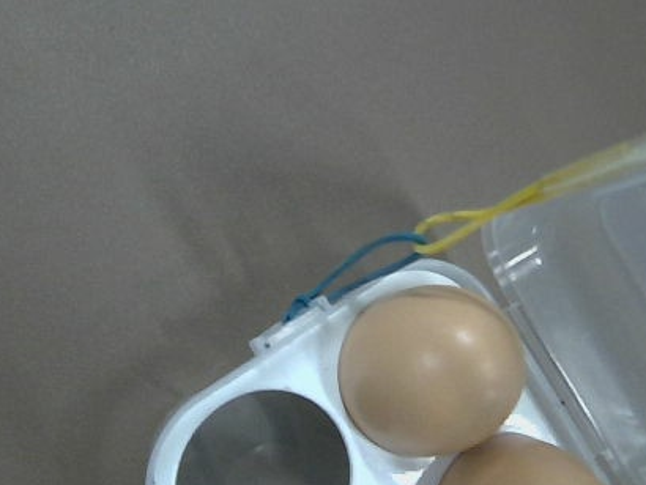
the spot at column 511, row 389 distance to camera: 17.0 centimeters
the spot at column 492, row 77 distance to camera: 25.1 centimeters
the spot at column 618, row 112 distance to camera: 26.5 centimeters
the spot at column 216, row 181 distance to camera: 21.6 centimeters
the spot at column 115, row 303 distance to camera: 20.2 centimeters
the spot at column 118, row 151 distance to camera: 21.0 centimeters
